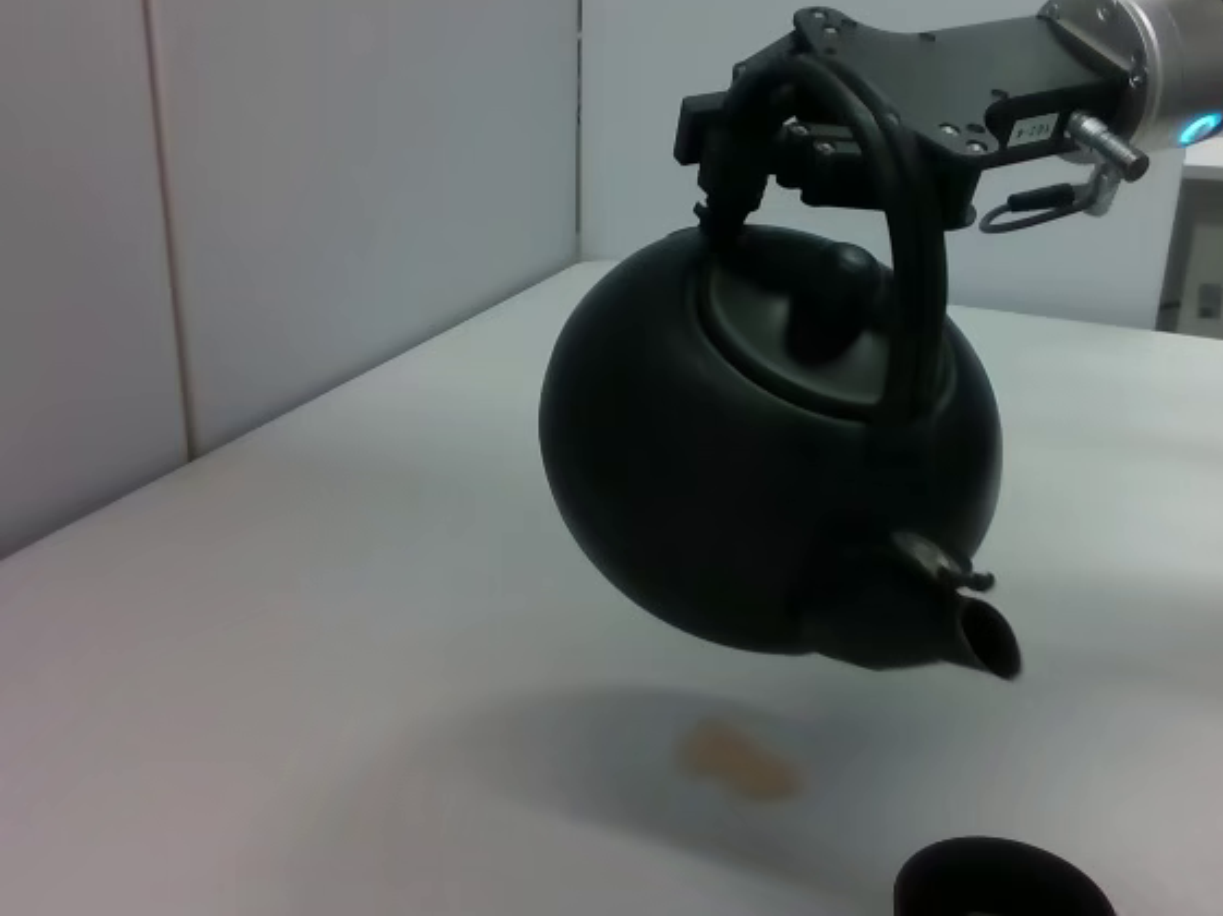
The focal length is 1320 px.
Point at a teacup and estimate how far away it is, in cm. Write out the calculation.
Position in the image: (1003, 884)
Edges: (897, 875), (1086, 875)
Size in pixels = 1086 - 897 = 189 px
True size ~ 4.8 cm
Depth = focal length * true size / size in pixels = 1320 * 4.8 / 189 = 33.5 cm
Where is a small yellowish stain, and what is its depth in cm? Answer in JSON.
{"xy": [731, 755], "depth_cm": 41.3}
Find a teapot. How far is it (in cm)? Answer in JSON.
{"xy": [764, 483], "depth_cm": 32.0}
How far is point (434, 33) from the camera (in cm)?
74.8
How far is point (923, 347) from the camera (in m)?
0.314
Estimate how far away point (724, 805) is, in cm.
39.1
